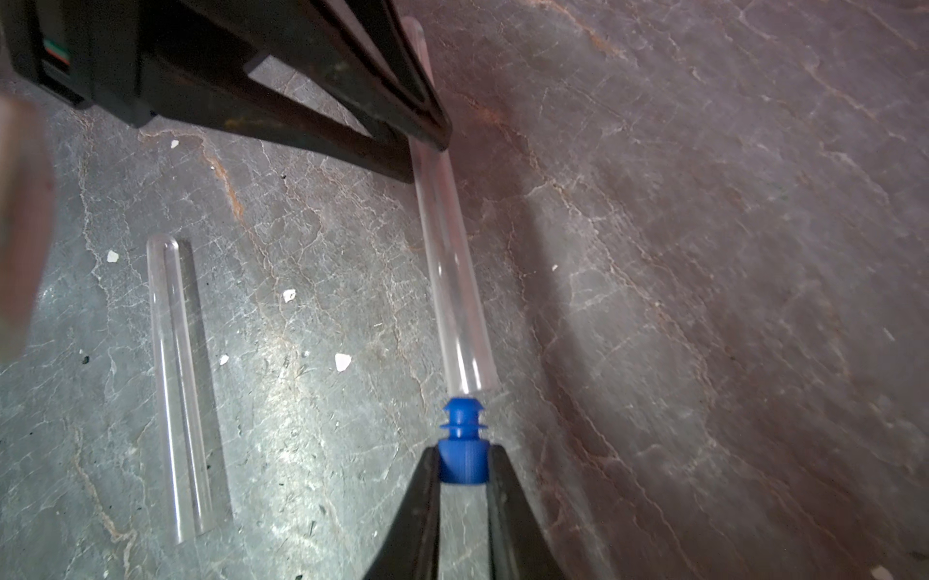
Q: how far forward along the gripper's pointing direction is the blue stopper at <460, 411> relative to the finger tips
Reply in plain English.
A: The approach depth from the fingertips to the blue stopper at <460, 411> is about 5 mm.
